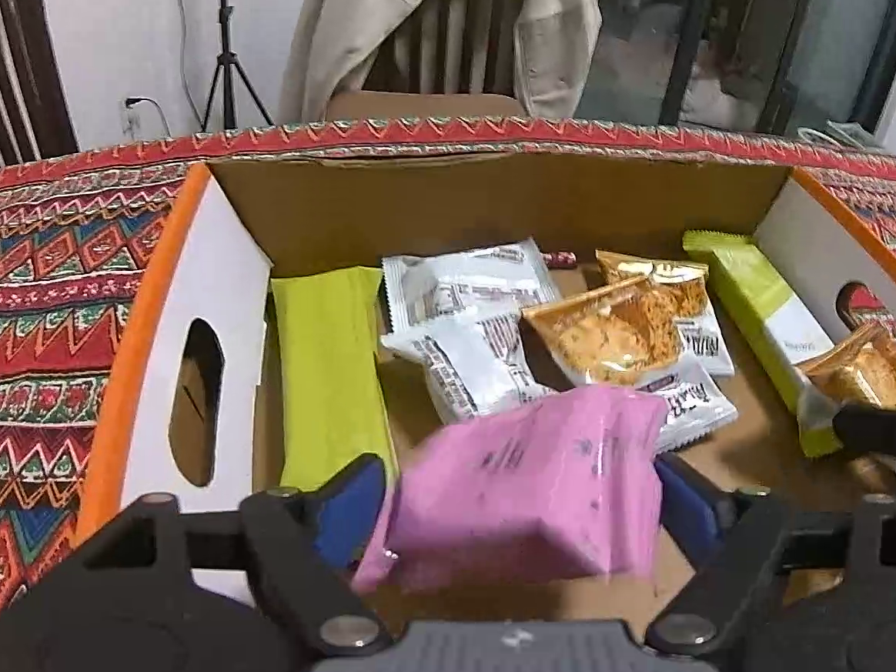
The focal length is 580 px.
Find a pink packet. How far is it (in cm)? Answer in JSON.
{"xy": [524, 487], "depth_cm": 12.5}
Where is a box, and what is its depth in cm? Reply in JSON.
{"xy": [163, 302], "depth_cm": 16.4}
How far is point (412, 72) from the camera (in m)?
1.030
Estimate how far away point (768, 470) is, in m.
0.226
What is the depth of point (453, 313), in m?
0.244
